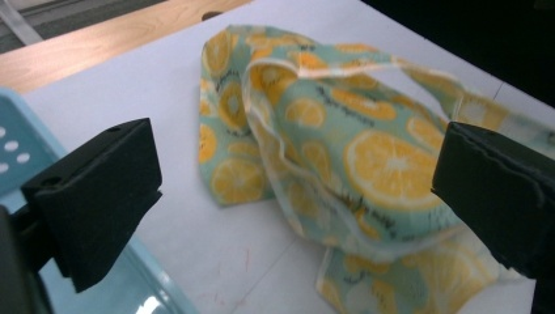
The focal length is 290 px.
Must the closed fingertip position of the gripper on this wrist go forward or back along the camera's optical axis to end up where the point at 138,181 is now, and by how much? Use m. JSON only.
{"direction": "back", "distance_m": 0.031}

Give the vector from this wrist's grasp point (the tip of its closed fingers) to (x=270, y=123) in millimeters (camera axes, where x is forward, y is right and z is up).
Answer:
(114, -10, 21)

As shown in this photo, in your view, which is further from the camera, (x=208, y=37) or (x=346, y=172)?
(x=208, y=37)

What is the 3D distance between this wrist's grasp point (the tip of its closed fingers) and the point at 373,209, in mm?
90

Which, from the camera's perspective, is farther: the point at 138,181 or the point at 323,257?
the point at 323,257

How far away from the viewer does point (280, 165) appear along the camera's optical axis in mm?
225

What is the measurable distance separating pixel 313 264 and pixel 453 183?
18.8cm

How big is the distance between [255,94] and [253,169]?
7.1cm

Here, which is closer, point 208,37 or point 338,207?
point 338,207

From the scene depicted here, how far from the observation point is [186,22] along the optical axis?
43.7cm

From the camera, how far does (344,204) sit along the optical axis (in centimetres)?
18.5

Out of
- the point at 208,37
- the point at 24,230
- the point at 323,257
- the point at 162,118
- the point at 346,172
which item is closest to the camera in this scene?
the point at 24,230

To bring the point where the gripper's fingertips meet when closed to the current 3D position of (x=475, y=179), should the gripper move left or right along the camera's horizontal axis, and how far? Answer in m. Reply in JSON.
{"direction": "right", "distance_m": 0.045}

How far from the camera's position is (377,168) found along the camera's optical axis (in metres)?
0.180

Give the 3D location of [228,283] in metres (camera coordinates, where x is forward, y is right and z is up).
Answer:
(0.223, -0.039, -0.100)

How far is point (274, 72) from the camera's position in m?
0.221

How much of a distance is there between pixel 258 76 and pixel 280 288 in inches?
6.78

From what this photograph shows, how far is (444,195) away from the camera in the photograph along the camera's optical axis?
8.3 cm

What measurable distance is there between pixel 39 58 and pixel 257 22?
289 mm

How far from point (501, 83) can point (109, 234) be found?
1.909 ft

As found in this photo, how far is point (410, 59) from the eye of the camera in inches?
17.99

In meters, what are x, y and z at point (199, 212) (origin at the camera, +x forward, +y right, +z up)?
(0.251, -0.069, -0.049)

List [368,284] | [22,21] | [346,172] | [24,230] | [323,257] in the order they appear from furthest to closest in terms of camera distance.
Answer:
[22,21] → [323,257] → [368,284] → [346,172] → [24,230]

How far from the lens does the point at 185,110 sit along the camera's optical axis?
312 millimetres

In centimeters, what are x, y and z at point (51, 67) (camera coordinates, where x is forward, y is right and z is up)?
(34.0, -27.3, 10.9)

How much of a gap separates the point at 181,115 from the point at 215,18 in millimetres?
198

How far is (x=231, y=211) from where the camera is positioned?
0.258 metres
